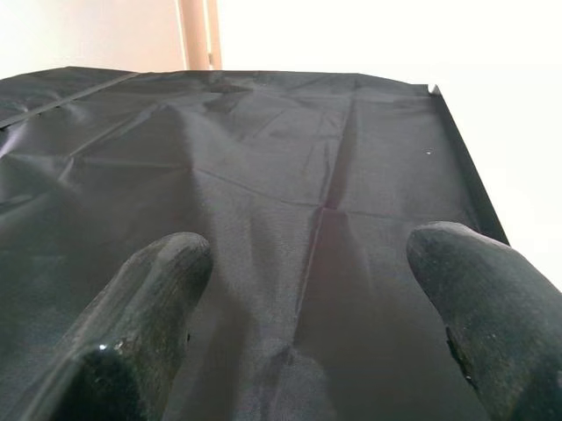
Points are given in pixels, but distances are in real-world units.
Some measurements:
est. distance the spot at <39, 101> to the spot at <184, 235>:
41.7 centimeters
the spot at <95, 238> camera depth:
17.6 centimeters
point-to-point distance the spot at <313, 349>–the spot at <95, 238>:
11.9 centimeters
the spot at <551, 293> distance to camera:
6.0 centimeters
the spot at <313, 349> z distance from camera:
13.2 centimeters
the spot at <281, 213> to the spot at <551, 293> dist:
15.1 centimeters
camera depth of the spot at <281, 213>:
20.4 centimeters
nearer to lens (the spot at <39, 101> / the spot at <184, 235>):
the spot at <184, 235>
